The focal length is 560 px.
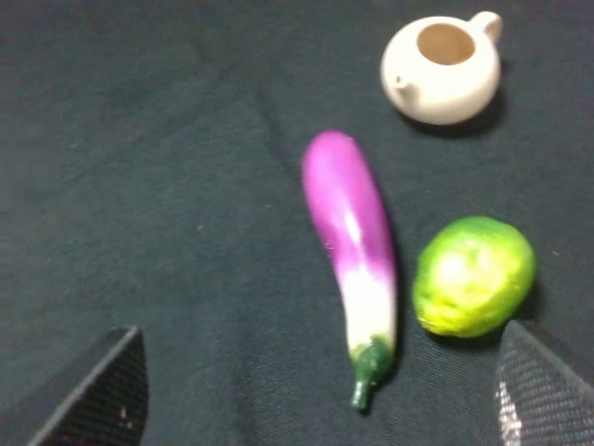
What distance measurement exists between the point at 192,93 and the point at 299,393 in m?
0.27

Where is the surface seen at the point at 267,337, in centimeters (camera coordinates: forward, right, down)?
(37.0, -1.9, 7.7)

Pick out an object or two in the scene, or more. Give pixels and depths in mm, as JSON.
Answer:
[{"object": "purple eggplant", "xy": [354, 250], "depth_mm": 364}, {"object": "green lime", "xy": [473, 273], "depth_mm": 332}, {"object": "cream teapot", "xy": [444, 70], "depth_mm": 419}]

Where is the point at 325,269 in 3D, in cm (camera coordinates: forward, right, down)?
(39.5, 2.0, 3.5)

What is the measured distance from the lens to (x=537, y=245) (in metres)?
0.40

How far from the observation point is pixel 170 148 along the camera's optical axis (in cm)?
45.5

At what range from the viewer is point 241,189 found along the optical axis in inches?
17.04

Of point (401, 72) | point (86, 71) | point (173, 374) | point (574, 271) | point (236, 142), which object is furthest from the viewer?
point (86, 71)

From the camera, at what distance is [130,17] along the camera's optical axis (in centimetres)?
54.0

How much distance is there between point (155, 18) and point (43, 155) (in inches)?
6.96

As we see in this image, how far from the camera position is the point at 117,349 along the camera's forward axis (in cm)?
10.2

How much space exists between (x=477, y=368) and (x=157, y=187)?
263 mm

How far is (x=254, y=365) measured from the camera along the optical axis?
361 millimetres

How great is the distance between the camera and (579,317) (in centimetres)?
37.3

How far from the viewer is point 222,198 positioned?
0.43 m

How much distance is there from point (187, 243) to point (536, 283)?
24.5 centimetres

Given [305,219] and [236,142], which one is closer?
[305,219]

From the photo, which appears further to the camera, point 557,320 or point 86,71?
point 86,71
